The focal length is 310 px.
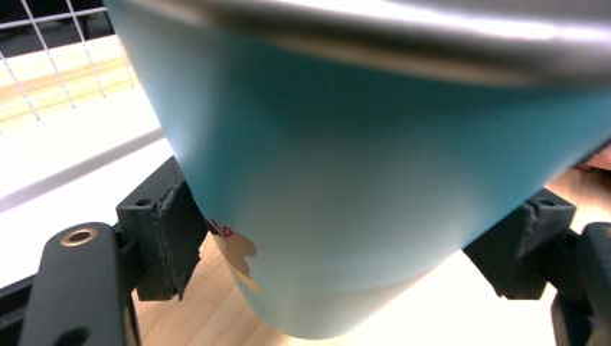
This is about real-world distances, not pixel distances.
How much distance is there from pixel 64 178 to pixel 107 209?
43 mm

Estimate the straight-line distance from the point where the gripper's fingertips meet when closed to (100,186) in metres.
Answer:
0.175

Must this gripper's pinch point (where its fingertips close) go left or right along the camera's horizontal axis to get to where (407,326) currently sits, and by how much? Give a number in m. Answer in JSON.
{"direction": "right", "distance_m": 0.050}

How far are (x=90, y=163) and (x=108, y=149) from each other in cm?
1.8

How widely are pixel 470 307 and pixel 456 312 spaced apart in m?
0.011

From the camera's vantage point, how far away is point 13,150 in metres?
0.219

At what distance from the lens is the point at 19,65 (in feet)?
1.085

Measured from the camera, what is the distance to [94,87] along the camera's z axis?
0.312m

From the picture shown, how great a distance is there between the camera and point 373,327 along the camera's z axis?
0.592 ft

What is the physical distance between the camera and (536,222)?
71mm

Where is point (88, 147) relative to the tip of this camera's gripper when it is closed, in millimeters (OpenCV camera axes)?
(-169, -21, 117)

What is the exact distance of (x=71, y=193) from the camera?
0.200m

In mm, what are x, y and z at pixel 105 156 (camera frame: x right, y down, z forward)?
(-144, -12, 224)

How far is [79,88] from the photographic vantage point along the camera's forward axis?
1.007ft

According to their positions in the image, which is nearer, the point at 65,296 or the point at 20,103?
the point at 65,296

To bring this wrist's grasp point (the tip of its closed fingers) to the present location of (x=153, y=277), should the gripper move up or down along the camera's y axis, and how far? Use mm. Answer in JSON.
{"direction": "down", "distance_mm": 23}

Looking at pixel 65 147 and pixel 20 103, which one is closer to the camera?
pixel 65 147

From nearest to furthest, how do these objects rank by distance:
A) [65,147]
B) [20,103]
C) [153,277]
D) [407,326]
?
1. [153,277]
2. [407,326]
3. [65,147]
4. [20,103]

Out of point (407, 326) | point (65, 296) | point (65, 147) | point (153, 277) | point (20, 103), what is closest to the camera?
point (65, 296)

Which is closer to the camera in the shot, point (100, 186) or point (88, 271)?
point (88, 271)

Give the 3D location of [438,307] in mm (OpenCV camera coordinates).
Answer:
(83, 84, 194)

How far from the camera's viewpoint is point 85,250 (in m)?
0.062

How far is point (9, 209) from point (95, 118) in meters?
0.095

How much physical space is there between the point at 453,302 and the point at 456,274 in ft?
0.070

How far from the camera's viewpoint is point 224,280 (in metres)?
0.189

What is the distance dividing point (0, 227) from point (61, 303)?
0.609ft

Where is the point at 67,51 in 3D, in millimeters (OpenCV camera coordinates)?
(-276, -141, 359)
